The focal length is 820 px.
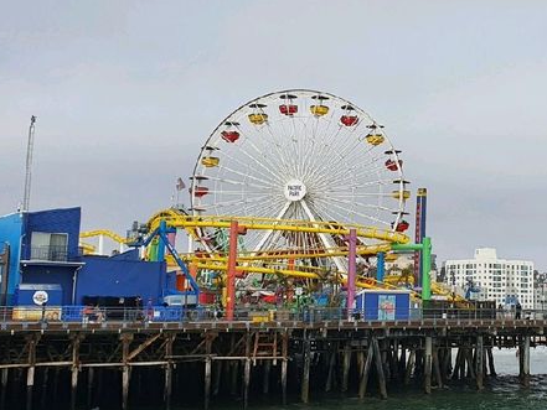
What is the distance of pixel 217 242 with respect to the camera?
7197 cm

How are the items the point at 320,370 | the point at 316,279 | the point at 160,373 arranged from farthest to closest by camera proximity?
the point at 316,279 → the point at 320,370 → the point at 160,373

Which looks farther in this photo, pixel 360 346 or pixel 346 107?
pixel 346 107

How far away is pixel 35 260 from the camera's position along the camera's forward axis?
146 feet

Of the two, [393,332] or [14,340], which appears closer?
[14,340]

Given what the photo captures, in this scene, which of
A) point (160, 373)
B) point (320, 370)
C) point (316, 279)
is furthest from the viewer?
point (316, 279)

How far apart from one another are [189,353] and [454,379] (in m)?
22.3

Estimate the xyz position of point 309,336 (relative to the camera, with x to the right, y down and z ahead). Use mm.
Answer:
(1937, 7064, 44279)

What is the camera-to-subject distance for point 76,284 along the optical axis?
4634cm

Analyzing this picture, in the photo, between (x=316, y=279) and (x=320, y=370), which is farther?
(x=316, y=279)

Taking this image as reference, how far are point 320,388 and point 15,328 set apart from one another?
21610 millimetres

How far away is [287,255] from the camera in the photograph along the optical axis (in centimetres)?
6186

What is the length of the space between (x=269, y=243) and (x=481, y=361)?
23.0 meters

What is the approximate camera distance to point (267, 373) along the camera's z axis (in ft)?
141

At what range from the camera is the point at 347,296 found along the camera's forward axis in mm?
56491

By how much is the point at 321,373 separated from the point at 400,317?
6.18 metres

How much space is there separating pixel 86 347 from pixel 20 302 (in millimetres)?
5905

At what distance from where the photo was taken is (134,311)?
4308 cm

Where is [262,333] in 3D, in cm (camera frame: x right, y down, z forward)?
(-57, 661, 4224)

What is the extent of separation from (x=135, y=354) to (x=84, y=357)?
3155 mm

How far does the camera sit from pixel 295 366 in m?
51.1

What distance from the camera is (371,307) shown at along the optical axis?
5331 centimetres

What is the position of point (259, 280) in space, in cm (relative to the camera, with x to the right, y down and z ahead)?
(-133, 738, 8024)
